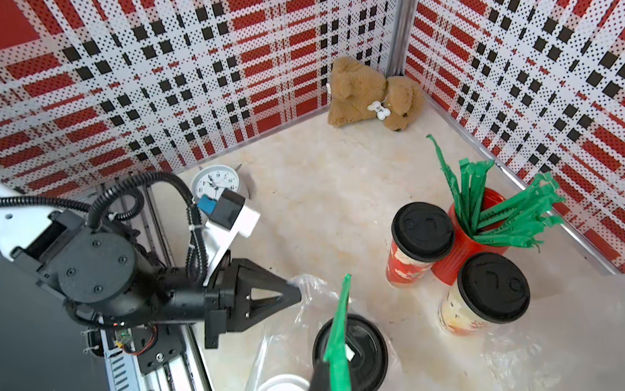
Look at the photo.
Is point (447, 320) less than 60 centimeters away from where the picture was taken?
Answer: yes
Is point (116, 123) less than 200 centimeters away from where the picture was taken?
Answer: yes
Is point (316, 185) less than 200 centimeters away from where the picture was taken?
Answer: yes
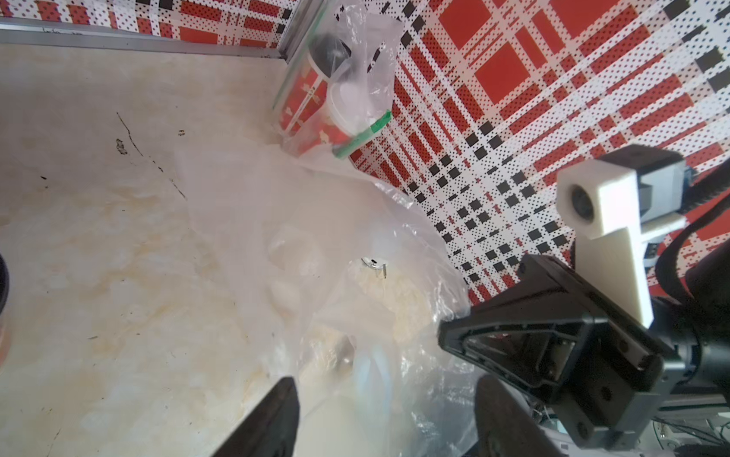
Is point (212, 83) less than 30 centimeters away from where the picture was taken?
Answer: no
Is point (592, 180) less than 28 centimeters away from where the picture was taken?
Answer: yes
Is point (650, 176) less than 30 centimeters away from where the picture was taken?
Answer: yes
